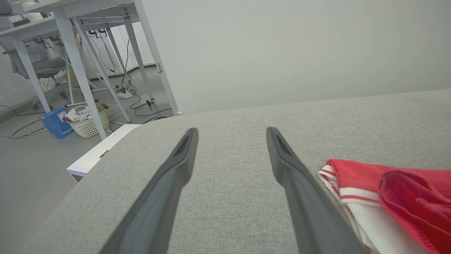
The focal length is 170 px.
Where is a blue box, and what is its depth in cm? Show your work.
Position in the image: (56, 124)
Edges: (50, 110), (66, 135)
Size in the image = √((66 − 50)² + (135 − 110)²) = 30 px
Actual size ≈ 21.9 cm
Depth = focal length × actual size / size in the image = 170 × 21.9 / 30 = 124.1 cm
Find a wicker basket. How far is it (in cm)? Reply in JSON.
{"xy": [88, 122], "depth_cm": 117.3}
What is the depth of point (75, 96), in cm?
211.4
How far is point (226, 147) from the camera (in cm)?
30.7
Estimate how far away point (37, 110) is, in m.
2.133
